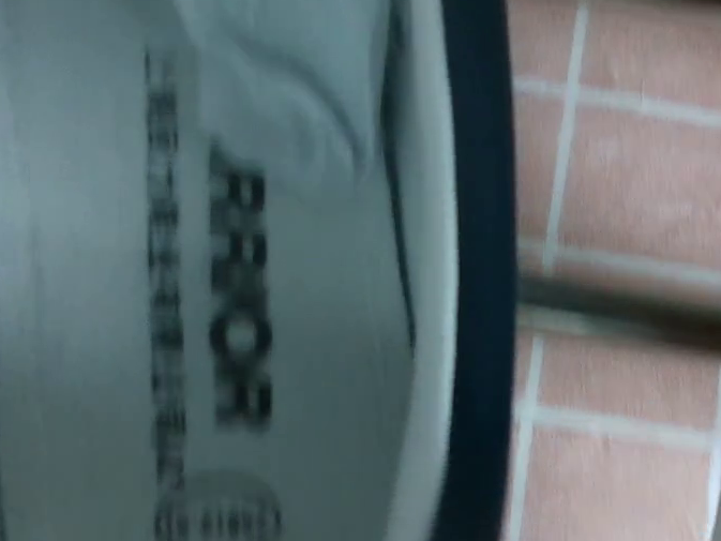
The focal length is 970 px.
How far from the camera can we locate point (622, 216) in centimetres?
25.0

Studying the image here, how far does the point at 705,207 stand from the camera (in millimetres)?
251

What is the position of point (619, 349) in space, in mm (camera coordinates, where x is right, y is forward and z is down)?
(66, 244, 20)

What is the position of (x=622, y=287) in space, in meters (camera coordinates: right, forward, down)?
(0.068, 0.247, 0.004)

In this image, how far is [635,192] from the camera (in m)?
0.25

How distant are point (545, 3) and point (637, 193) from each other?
0.06 metres

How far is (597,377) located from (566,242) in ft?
0.12

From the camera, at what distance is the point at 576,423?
241 millimetres

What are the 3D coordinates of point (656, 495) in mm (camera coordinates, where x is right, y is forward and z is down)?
(74, 238, 57)

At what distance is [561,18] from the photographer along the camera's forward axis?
259 mm

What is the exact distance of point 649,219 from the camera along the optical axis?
250mm

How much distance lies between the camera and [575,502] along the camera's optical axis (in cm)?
23.7

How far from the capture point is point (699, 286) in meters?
0.25

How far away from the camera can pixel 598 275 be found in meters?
0.25
